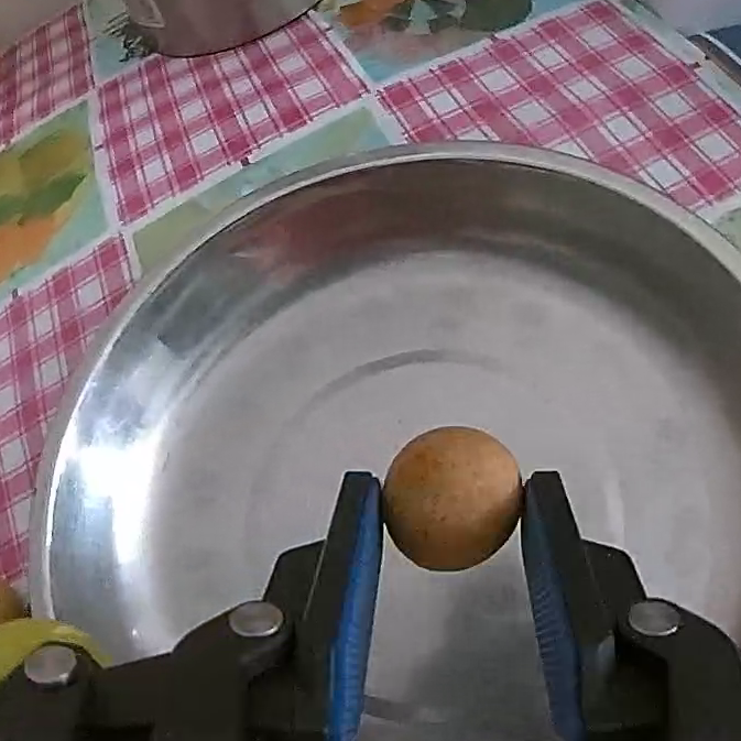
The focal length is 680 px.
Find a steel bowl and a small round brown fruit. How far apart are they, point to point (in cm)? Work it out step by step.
Steel bowl: at (530, 295), depth ≈ 21.6 cm
Small round brown fruit: at (449, 479), depth ≈ 11.5 cm
Offset in the image plane ≈ 4.4 cm
Depth offset = 21.6 − 11.5 = 10.1 cm
Total distance = √(offset in the image plane² + depth offset²) = √(4.4² + 10.1²) = 11.0 cm
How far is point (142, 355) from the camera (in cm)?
20.4
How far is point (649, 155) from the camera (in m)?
0.24
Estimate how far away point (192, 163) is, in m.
0.27
